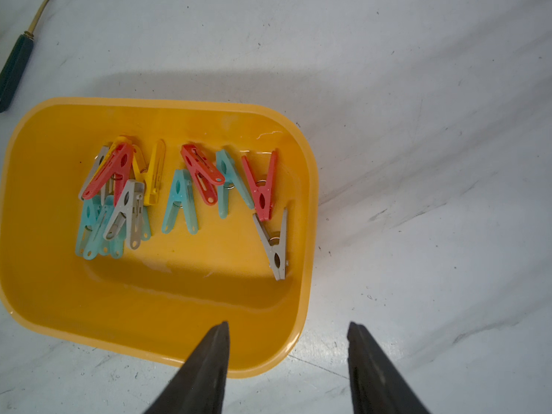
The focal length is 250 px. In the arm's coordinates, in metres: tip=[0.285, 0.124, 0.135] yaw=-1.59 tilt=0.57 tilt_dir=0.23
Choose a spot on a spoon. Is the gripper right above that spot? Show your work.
Spoon: at (9, 78)
Where the gripper would land: (306, 293)
Offset right in the image ~ -0.326 m
Offset up in the image ~ 0.181 m
Image right, in the arm's axes = (cos(yaw), sin(yaw)) = (cos(-1.59), sin(-1.59)) = (-0.019, -1.000)
Image up, in the arm's axes = (-sin(yaw), cos(yaw)) = (1.000, -0.019)
Move = offset right * image right + offset up * image up = -0.326 * (-0.019, -1.000) + 0.181 * (1.000, -0.019) = (0.187, 0.323) m
Goal = tip + move = (0.285, 0.124) + (0.187, 0.323) = (0.472, 0.447) m
Distance to move = sqrt(0.187**2 + 0.323**2) = 0.373 m
Lined up (within 0.02 m)? 0.373 >= 0.02, so no
